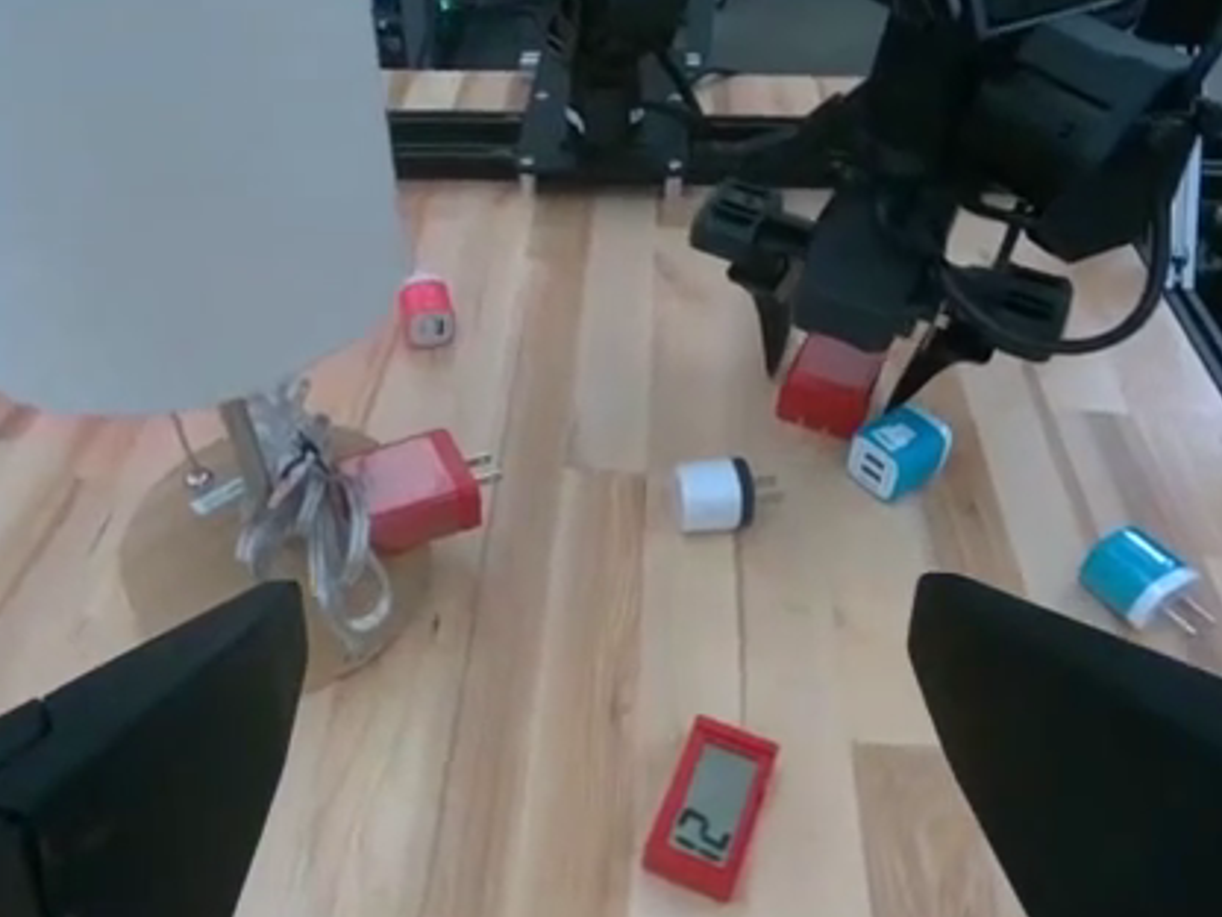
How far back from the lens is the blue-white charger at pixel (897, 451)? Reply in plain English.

Approximately 471 mm.

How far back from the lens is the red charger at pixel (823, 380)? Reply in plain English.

Approximately 515 mm.

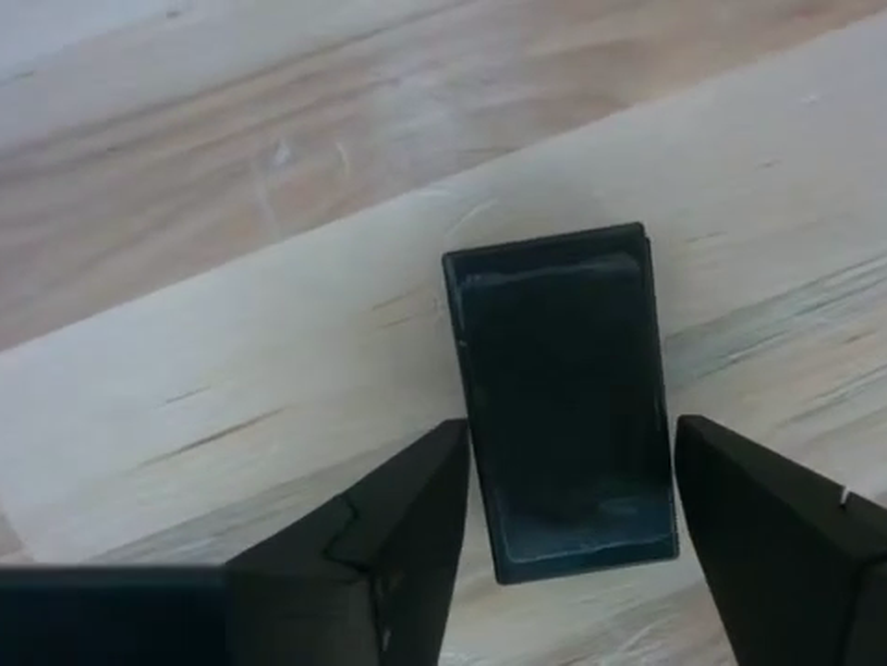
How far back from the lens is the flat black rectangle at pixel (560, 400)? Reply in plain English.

Approximately 101 mm.

